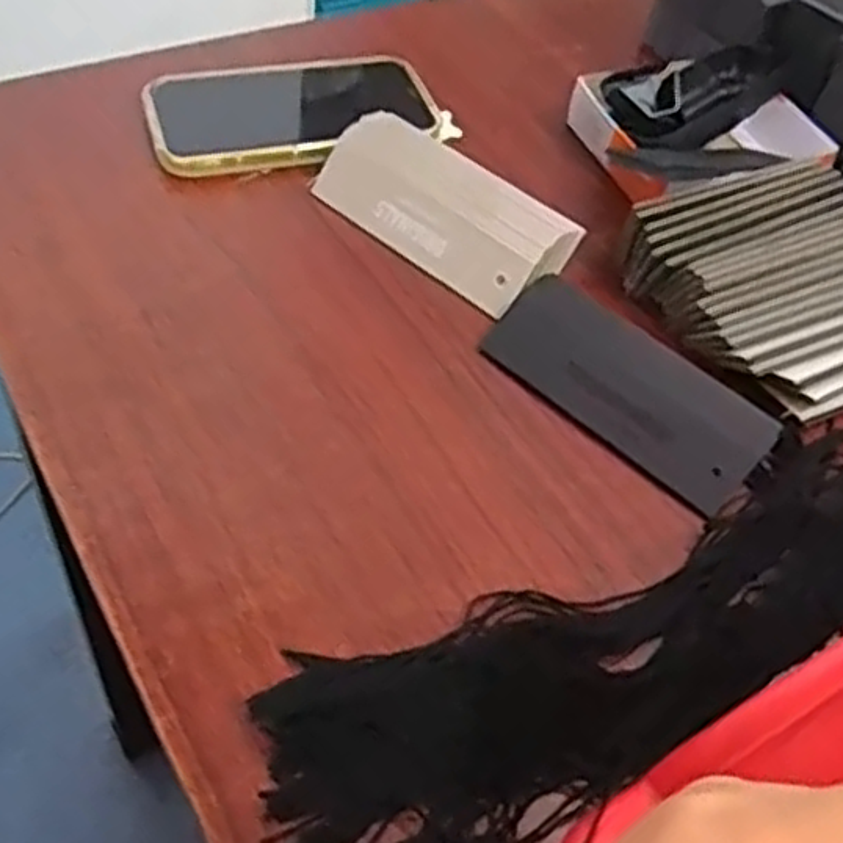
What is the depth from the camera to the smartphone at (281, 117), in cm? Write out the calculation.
Opposite edges: (153, 145), (450, 113)
Real size across the view ≈ 16.2 cm
Apparent size = √((450 − 153)² + (145 − 113)²) = 299 px
Focal length ≈ 1000 px
Distance from the camera = focal length × real size ÷ apparent size = 1000 × 16.2 ÷ 299 = 54.2 cm
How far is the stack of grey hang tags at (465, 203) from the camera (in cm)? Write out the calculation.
Opposite edges: (337, 138), (558, 273)
Real size across the view ≈ 12.5 cm
Apparent size = √((558 − 337)² + (273 − 138)²) = 259 px
Distance from the camera = focal length × real size ÷ apparent size = 1000 × 12.5 ÷ 259 = 48.3 cm
